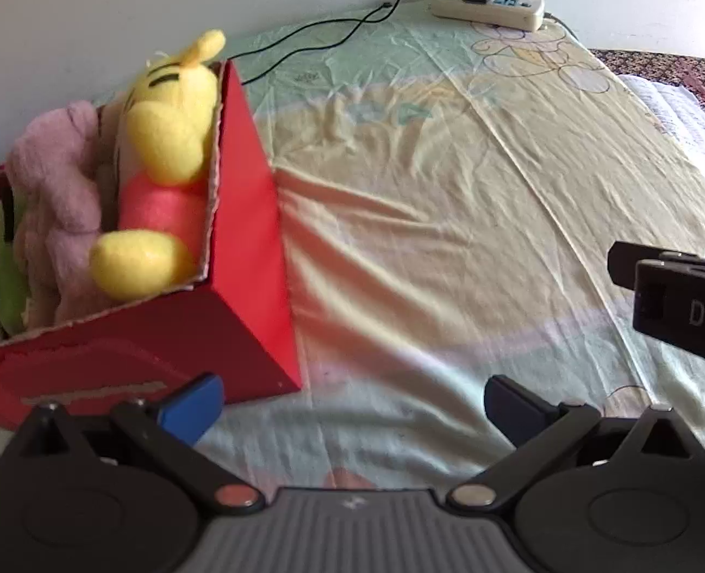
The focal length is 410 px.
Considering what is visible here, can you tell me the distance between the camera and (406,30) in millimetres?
477

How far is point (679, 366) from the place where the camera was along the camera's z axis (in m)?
0.206

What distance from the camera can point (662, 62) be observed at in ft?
1.955

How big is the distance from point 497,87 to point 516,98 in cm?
2.7

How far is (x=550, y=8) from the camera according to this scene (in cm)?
55.6

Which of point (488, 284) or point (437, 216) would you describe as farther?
point (437, 216)

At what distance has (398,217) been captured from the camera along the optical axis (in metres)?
0.305

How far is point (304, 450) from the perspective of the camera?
0.226m

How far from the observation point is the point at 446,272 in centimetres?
27.5

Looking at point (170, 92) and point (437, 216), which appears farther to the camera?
point (437, 216)

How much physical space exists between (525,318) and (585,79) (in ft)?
1.114

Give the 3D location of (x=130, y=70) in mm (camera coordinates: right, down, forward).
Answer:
(-379, -363, 538)

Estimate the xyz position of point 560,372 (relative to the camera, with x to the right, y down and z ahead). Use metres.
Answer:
(0.130, 0.054, 0.226)

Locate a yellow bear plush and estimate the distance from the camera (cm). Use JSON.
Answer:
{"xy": [164, 134], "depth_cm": 15.9}

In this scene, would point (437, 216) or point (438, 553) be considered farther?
point (437, 216)

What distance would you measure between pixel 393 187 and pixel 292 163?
0.320 ft

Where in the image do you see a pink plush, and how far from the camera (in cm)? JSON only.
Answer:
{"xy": [56, 188], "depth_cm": 16.3}

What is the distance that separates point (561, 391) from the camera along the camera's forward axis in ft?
0.719

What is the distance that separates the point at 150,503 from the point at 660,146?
1.548 feet

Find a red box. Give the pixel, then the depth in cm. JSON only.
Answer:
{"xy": [235, 265], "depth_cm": 17.3}

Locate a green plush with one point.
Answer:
[7, 265]
